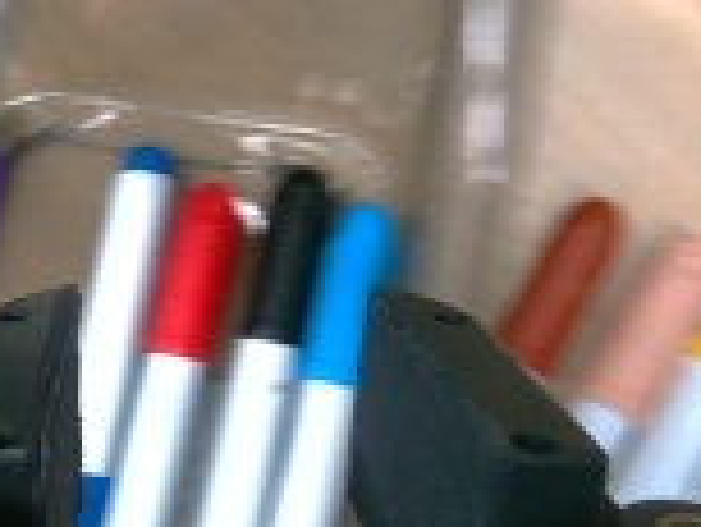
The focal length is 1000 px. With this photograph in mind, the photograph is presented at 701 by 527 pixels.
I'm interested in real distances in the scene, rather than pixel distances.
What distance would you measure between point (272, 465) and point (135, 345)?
0.153 feet

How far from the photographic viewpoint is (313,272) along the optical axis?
0.254 m

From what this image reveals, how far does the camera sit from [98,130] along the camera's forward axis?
0.285 m

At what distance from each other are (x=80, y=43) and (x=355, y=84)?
0.082m

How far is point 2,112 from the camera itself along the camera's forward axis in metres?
0.287

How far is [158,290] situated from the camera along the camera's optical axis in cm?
25.7

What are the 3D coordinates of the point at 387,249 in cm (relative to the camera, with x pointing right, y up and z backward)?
(0.8, 0.3, -25.8)

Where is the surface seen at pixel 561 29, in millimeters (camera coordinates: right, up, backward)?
(53, 62, -288)

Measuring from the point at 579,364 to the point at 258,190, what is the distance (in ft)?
0.307

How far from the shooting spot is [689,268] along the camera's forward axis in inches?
10.07

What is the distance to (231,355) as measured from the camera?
26.3cm

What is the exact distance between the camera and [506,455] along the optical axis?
7.6 cm

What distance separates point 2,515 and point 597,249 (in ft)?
0.680

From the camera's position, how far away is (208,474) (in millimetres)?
256

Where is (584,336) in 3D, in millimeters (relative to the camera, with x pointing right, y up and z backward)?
(56, -19, -265)

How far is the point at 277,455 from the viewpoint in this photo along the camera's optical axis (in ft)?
0.798

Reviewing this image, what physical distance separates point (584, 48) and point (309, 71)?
0.072m

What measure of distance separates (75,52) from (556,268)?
5.85 inches

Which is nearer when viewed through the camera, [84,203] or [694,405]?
[694,405]
